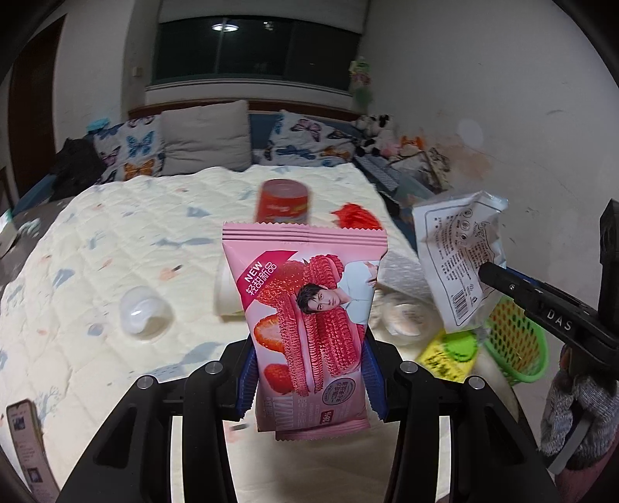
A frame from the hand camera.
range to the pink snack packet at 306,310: 0.092 m
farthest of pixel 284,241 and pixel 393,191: pixel 393,191
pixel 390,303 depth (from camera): 0.264 m
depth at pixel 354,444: 0.164 m
